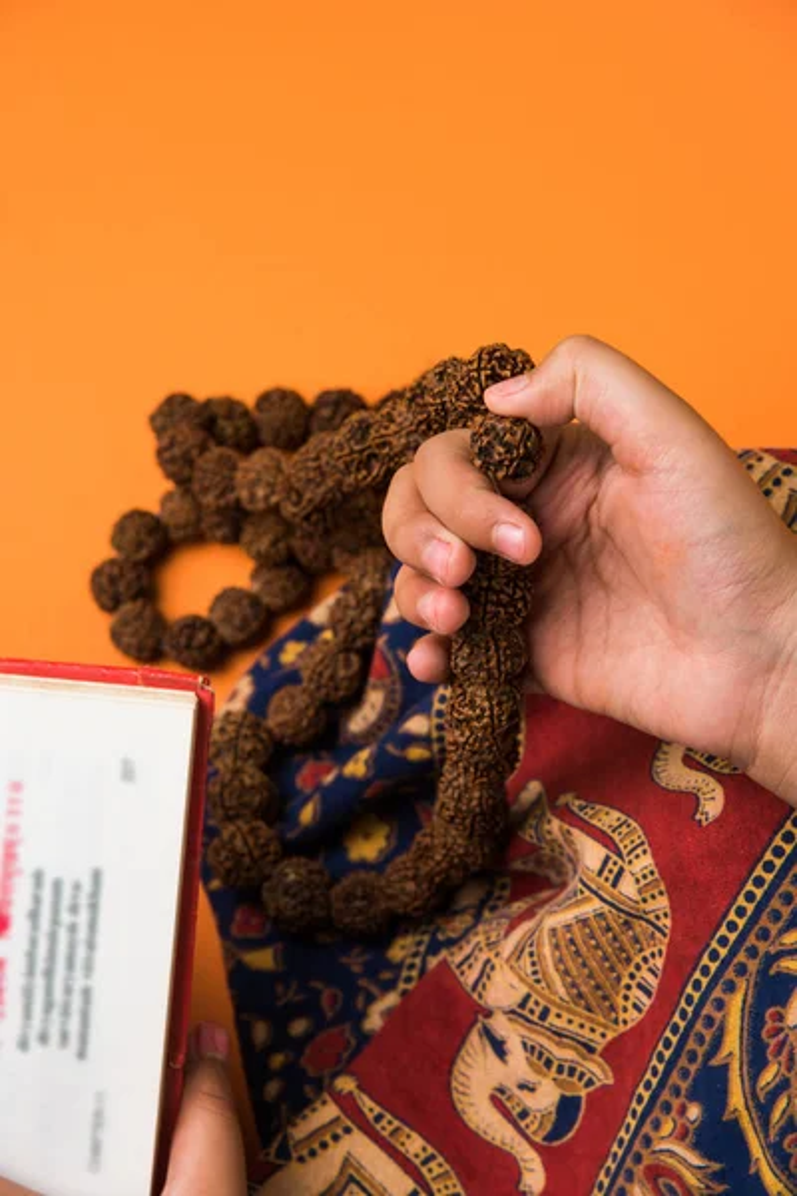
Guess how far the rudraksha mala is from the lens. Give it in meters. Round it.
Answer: 0.48
